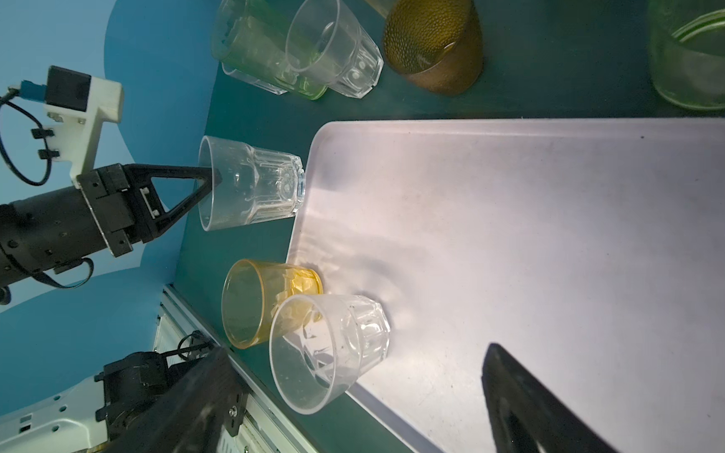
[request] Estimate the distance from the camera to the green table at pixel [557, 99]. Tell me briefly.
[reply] Approximately 22.2 centimeters.
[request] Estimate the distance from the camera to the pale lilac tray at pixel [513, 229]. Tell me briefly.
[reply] Approximately 23.2 centimeters.
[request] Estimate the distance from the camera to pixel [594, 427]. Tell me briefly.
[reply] Approximately 19.7 centimeters.
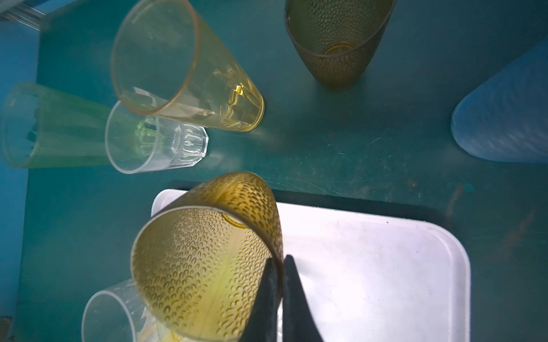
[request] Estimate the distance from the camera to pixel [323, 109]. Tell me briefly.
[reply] Approximately 22.8 centimeters.
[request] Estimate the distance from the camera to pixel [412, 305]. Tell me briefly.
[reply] Approximately 18.9 centimeters.
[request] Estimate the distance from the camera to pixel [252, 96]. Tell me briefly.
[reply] Approximately 21.0 centimeters.
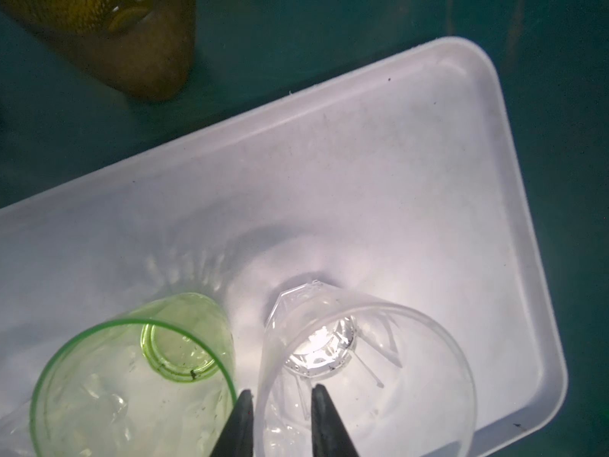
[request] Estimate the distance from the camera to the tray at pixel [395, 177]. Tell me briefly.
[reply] Approximately 18.1 centimeters.
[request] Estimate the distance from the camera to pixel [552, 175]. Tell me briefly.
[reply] Approximately 20.5 centimeters.
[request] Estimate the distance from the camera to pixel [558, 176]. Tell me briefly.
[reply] Approximately 20.7 centimeters.
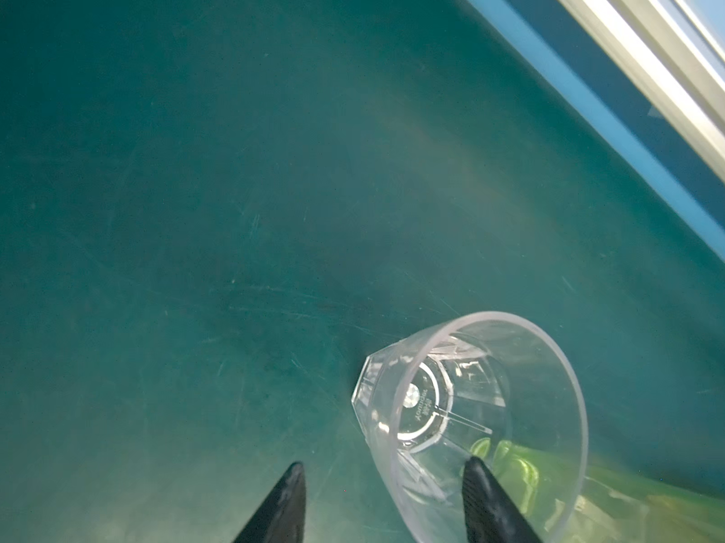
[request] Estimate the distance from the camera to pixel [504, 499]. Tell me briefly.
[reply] Approximately 6.7 centimeters.
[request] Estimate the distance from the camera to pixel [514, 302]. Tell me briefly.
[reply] Approximately 21.6 centimeters.
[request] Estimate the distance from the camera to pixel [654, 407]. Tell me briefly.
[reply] Approximately 23.5 centimeters.
